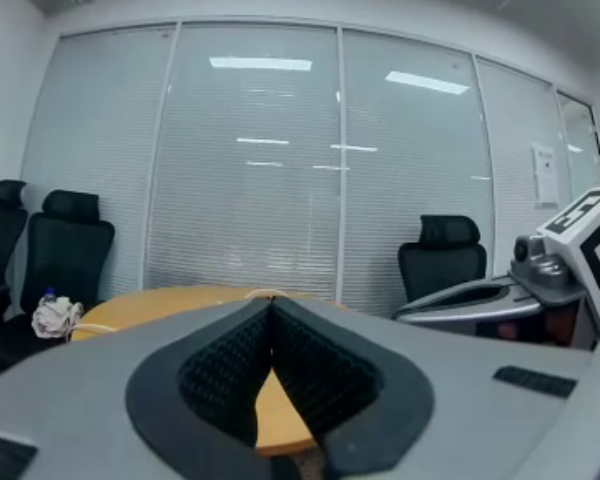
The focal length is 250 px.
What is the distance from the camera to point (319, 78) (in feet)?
4.153

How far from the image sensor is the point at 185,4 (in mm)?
1092

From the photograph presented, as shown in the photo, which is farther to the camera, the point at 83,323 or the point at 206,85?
the point at 206,85

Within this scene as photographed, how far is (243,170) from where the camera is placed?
4.164 ft

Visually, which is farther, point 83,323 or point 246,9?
point 246,9

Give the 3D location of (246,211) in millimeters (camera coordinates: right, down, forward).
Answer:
(-279, -144, 1294)

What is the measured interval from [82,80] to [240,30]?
114.7 centimetres

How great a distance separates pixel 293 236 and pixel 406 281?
1.971 ft

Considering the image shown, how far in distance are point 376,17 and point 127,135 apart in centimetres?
183.8

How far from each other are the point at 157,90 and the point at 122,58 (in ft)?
1.337

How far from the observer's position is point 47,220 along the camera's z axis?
1.000 meters

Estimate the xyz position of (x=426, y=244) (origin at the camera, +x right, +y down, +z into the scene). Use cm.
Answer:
(62.1, 4.3, 121.0)

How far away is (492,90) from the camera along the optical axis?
4.667ft

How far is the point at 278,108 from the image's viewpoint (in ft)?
4.121

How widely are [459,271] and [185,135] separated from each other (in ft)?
5.322

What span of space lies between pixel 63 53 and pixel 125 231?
1473 mm

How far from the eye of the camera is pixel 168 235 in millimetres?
1256

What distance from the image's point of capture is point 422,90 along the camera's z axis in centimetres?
135.0

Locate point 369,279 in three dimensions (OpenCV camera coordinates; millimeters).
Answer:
(381, 224, 1398)

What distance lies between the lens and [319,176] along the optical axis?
1320mm
